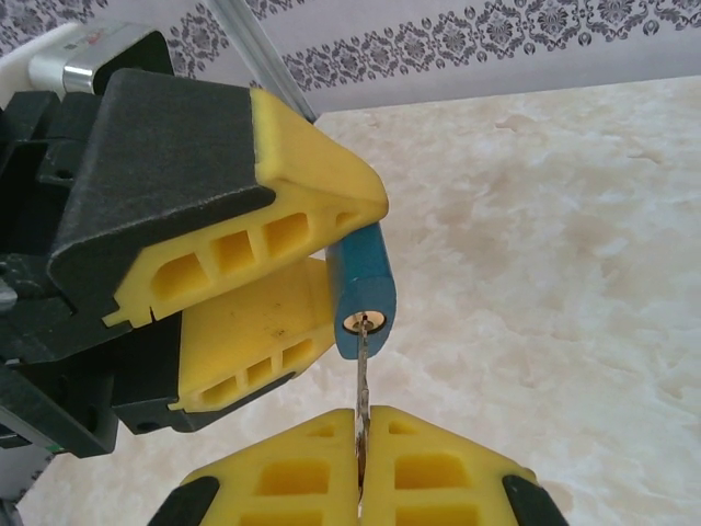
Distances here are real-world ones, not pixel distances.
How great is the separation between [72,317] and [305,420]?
34.2cm

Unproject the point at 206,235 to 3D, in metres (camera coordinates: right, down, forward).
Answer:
(-0.026, -0.006, 0.078)

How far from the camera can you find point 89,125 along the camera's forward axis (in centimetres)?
9.3

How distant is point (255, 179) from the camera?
7.8 centimetres

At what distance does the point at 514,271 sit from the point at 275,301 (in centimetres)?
30.2

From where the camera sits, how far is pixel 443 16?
0.527 meters

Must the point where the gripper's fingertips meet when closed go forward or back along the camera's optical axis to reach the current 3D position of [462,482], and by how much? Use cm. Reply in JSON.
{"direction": "back", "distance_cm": 2.9}

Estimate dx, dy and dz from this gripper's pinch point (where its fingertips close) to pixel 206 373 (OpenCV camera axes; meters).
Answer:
(-0.039, -0.007, 0.021)

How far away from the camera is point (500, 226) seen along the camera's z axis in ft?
1.372

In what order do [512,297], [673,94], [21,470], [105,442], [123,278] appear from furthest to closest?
[21,470], [673,94], [512,297], [105,442], [123,278]

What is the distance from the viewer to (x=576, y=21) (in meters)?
0.454

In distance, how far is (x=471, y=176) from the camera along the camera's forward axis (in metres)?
0.480

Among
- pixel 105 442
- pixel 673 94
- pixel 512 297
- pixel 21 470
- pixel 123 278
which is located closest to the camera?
pixel 123 278

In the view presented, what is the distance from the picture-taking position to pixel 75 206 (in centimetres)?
6.9

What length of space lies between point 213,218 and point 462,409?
0.298m

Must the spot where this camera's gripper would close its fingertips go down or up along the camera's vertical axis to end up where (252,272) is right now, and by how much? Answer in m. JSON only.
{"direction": "up", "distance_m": 0.034}

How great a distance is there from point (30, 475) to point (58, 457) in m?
0.092

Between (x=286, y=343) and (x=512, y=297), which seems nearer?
(x=286, y=343)

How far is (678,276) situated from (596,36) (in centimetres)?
29.2

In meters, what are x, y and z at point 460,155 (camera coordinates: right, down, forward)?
(0.131, -0.134, 0.513)

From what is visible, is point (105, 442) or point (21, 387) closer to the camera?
point (21, 387)

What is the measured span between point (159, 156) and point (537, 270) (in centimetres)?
35.3

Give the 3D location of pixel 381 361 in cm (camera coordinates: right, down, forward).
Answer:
(2.8, 8.4, 39.0)

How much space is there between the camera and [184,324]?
0.123m

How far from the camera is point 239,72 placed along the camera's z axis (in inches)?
28.19

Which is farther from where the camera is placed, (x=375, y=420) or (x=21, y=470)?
(x=21, y=470)

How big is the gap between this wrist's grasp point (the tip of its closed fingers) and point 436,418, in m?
0.262
